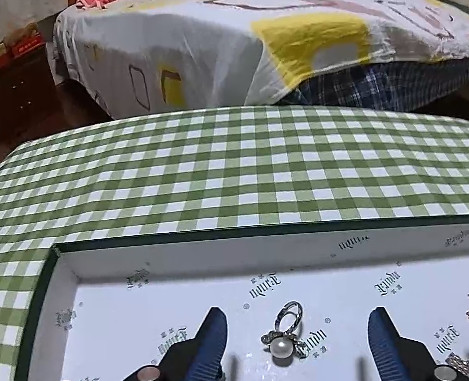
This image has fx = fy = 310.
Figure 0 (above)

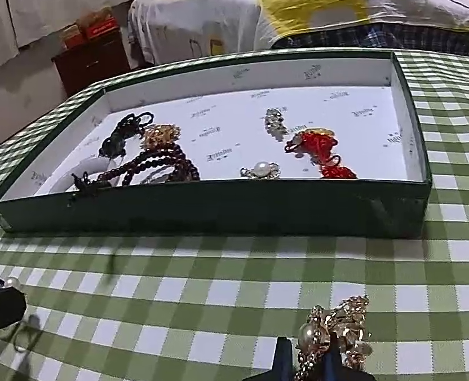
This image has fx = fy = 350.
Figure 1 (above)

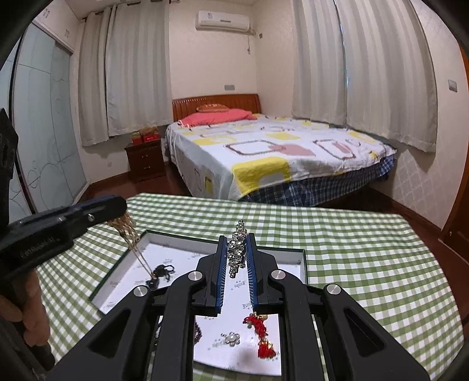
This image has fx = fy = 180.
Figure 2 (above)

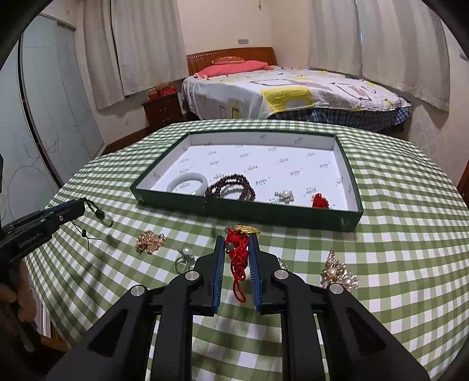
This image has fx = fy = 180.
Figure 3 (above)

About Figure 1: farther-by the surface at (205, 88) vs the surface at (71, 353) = 21.0 centimetres
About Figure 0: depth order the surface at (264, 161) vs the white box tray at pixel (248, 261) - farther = the surface at (264, 161)
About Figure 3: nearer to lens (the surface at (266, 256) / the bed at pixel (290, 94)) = the surface at (266, 256)
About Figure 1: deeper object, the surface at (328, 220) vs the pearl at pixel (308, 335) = the surface at (328, 220)
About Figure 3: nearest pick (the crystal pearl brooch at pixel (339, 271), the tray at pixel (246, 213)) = the crystal pearl brooch
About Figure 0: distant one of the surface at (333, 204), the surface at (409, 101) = the surface at (409, 101)
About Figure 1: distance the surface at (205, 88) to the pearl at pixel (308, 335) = 30.0 centimetres
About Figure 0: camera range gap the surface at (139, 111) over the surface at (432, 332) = 61.6 centimetres
